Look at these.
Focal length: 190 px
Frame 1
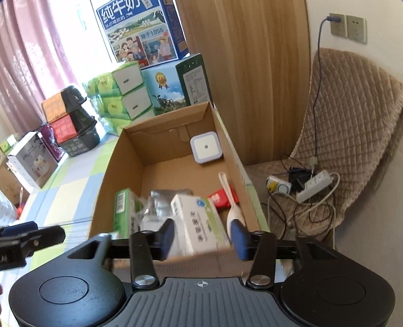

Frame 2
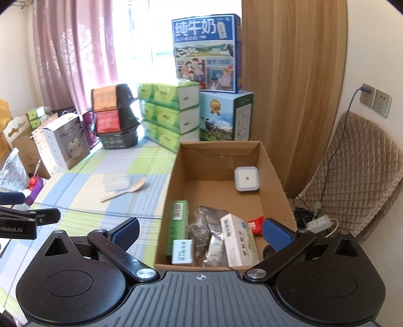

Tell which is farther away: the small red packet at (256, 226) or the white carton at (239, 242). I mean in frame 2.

the small red packet

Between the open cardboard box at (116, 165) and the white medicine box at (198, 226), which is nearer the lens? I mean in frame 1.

the white medicine box

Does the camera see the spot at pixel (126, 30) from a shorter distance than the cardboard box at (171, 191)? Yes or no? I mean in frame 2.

no

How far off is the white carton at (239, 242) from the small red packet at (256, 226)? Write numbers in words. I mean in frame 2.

four inches

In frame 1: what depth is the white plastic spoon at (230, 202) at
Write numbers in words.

fourteen inches

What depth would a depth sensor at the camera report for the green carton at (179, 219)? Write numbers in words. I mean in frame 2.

fourteen inches

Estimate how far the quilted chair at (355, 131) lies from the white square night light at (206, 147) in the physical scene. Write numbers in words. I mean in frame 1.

twenty inches

